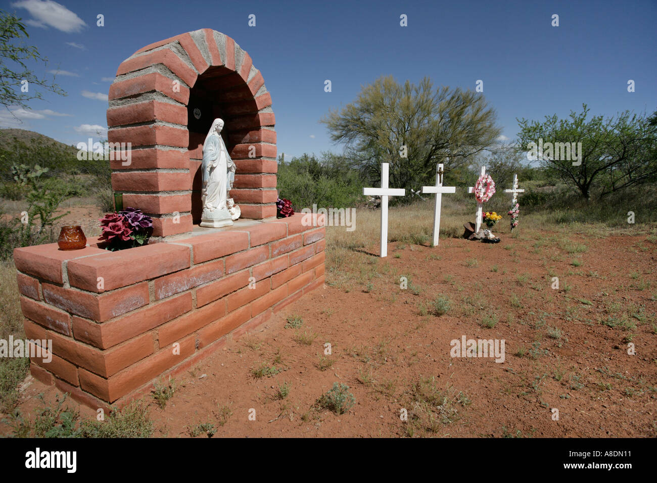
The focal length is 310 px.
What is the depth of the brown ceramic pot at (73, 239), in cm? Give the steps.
Endpoints: (57, 239), (86, 239)
Actual size ≈ 21.3 cm
Apparent size = 86 - 57 = 29 px
Distance from the camera = focal length * actual size / apparent size = 310 * 21.3 / 29 = 227.7 cm
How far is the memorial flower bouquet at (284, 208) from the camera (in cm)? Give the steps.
Endpoints: (284, 198), (284, 217)
Actual size ≈ 26.5 cm
Apparent size = 217 - 198 = 19 px
Distance from the camera = focal length * actual size / apparent size = 310 * 26.5 / 19 = 432.4 cm
